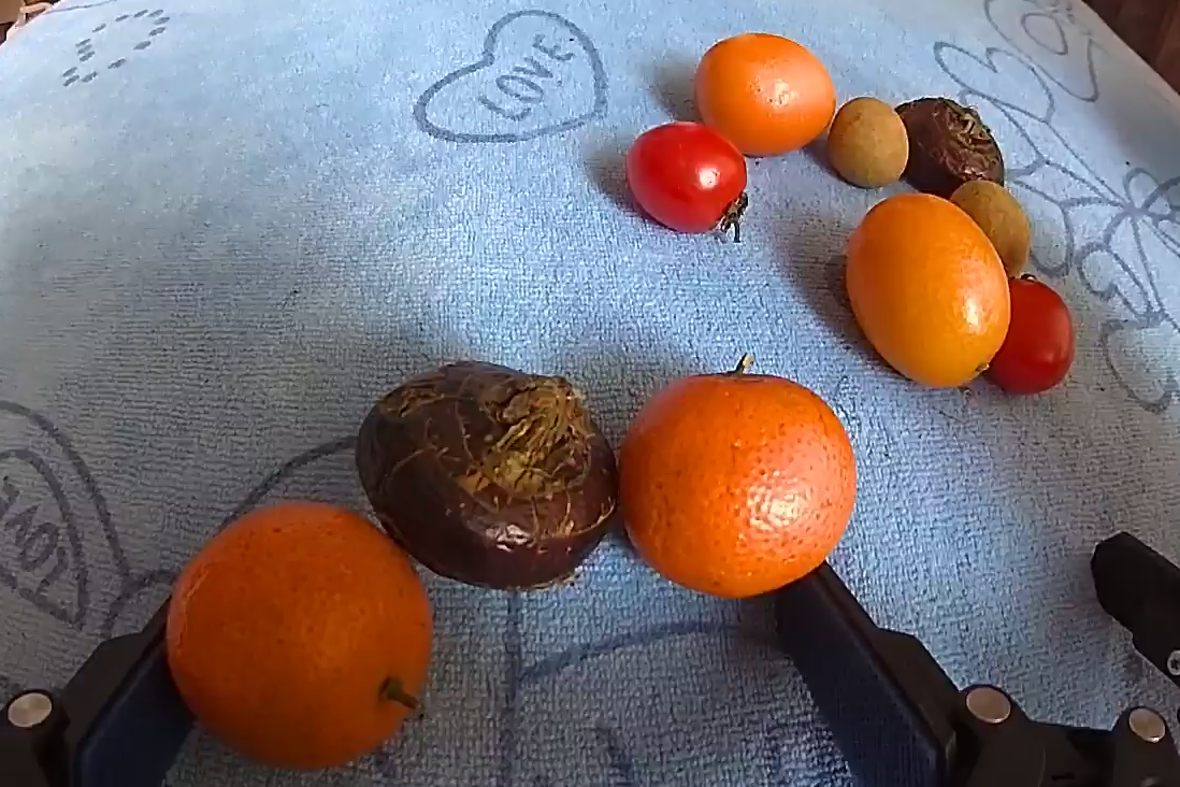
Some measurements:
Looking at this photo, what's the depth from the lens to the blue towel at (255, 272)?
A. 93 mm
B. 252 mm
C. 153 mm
C
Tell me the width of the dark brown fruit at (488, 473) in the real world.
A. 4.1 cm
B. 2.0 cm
A
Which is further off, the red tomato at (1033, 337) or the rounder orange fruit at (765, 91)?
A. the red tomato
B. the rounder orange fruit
B
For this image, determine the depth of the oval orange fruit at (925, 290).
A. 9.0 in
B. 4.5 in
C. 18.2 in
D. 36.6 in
B
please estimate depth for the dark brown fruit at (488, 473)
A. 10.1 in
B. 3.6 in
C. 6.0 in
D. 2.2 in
B
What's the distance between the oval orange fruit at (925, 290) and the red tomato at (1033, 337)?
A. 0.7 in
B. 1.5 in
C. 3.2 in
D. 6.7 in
B
